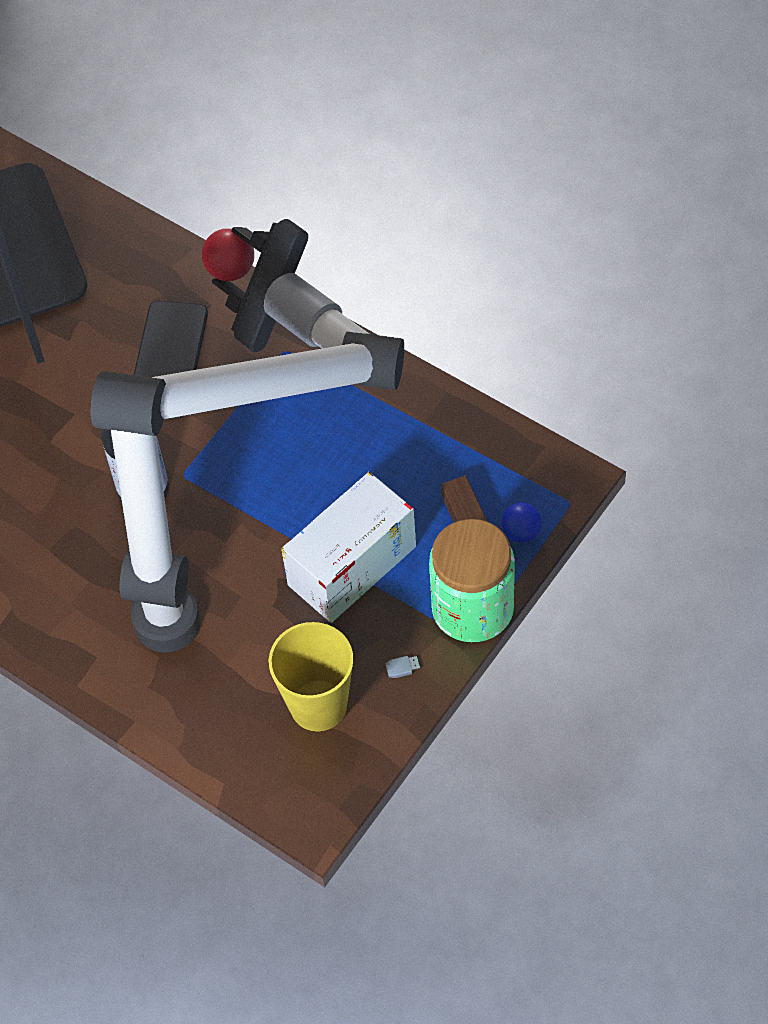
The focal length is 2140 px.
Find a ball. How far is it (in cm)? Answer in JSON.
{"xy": [521, 522], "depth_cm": 227.0}
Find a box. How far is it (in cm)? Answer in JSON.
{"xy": [349, 546], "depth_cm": 221.7}
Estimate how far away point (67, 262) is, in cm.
251.2
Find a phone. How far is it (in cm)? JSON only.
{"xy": [171, 338], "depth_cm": 245.2}
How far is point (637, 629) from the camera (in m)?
2.959
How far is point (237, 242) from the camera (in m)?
2.279
